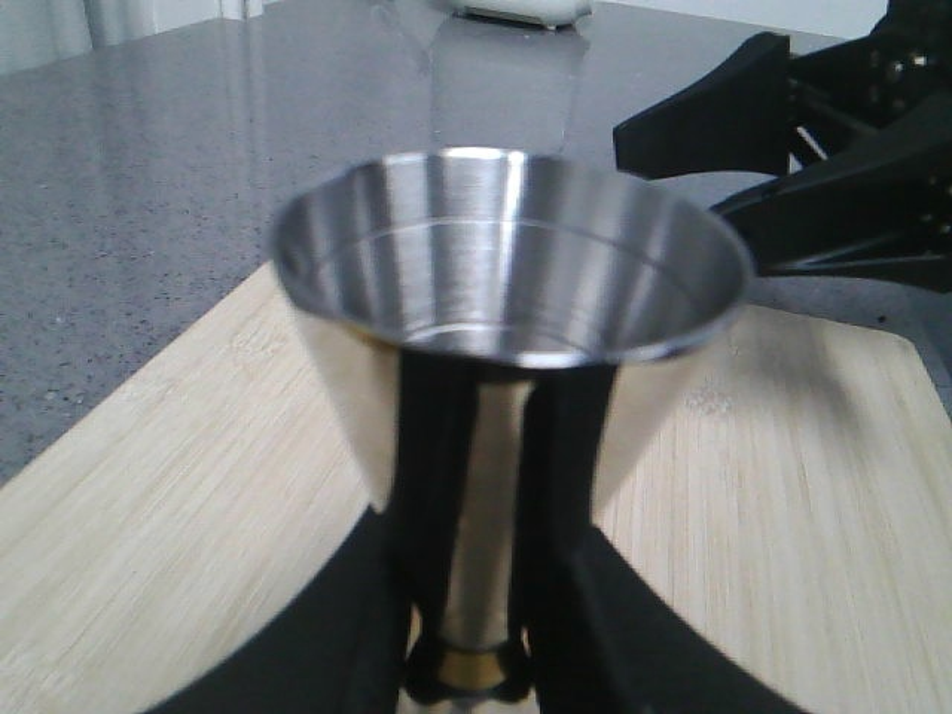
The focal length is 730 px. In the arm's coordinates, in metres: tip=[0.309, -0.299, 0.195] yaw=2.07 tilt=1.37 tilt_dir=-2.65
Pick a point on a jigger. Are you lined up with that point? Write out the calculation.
Jigger: at (510, 311)
Where the gripper would land if lowered straight down: (474, 535)
Error right in the image ≈ 0.002 m
Error up in the image ≈ 0.002 m
Image right, in the arm's axes = (cos(yaw), sin(yaw)) = (cos(2.07), sin(2.07)) = (-0.479, 0.878)
Image up, in the arm's axes = (-sin(yaw), cos(yaw)) = (-0.878, -0.479)
Move = error right × image right + error up × image up = 0.002 × (-0.479, 0.878) + 0.002 × (-0.878, -0.479) = (-0.003, 0.001) m
New position = tip + move = (0.309, -0.299) + (-0.003, 0.001) = (0.306, -0.298) m
Distance to move = √((-0.003)² + 0.001²) = 0.003 m
Lined up (within 0.02 m)? 0.003 < 0.02, so yes
